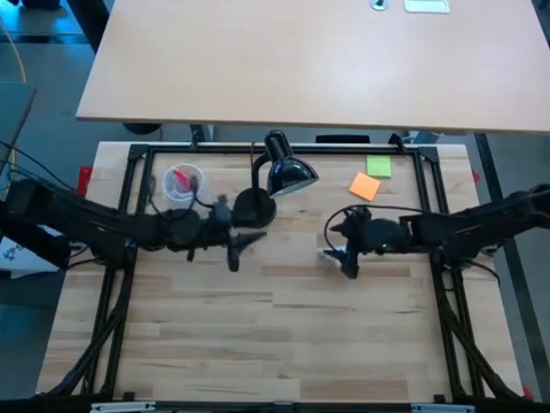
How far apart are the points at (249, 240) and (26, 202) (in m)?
0.443
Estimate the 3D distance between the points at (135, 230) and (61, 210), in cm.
14.1
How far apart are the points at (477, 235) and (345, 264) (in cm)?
32.3
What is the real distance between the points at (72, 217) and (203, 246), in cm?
26.3
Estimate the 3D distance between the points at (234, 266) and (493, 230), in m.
0.586
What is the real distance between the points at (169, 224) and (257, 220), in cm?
21.6
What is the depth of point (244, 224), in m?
0.863
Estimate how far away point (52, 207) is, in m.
0.679
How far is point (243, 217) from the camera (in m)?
0.847
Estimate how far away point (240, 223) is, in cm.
85.7
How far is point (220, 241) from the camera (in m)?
0.809
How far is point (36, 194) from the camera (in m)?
0.708
